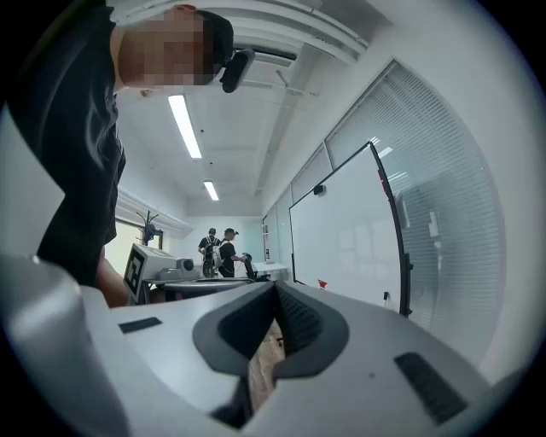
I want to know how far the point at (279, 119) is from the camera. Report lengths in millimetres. Approx. 2143 mm.
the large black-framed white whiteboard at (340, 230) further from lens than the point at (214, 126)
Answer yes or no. No.
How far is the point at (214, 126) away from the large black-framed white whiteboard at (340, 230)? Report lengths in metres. Approx. 2.797 m.
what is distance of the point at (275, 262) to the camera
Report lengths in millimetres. Approx. 3595 mm.
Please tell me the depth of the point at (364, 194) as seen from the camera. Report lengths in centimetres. Approx. 61.2 cm.
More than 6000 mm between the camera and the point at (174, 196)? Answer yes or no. No.
